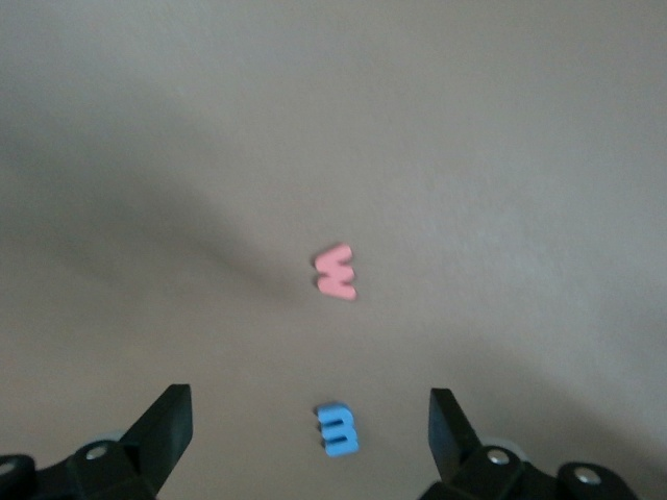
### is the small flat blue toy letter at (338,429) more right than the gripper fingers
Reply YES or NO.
YES

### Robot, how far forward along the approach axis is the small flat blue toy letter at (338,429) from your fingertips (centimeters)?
11.5 centimeters from the fingertips.

